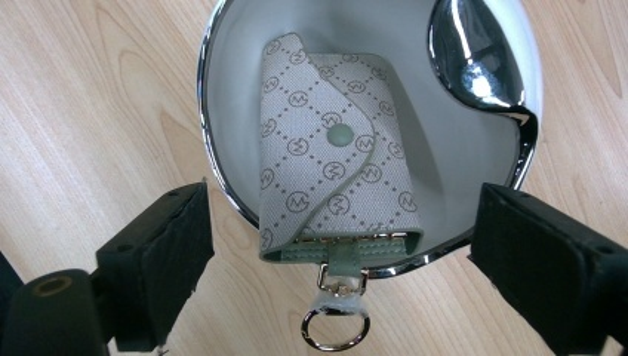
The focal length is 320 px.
**Question:** I need the actual distance from the patterned key pouch seen at (333,171) to the white dish seen at (237,45), not the on-screen one. Tell me briefly.
**Answer:** I get 7.1 cm.

**Question:** the depth at the patterned key pouch seen at (333,171)? Tell me briefly.
**Answer:** 12.3 cm or so.

**Question:** Say the depth of the white dish seen at (237,45). Tell me briefly.
**Answer:** Around 14.0 cm.

**Question:** Can you tell how far the surface at (227,143) is from the camera? Tell me briefly.
**Answer:** It's roughly 14.1 cm from the lens.

**Question:** Estimate depth: the surface at (363,57). Tell me briefly.
**Answer:** Depth: 16.8 cm.

**Question:** Looking at this photo, what's the depth of the surface at (375,307)? Tell me briefly.
**Answer:** It's roughly 22.4 cm from the lens.

**Question:** Does the surface at (279,114) fall at a range of less than 30 cm from the camera? (yes/no)
**Answer:** yes

**Question:** Between the surface at (357,134) and the surface at (363,57), what's the distance? Tell me briefly.
**Answer:** Roughly 6.0 cm in a straight line.

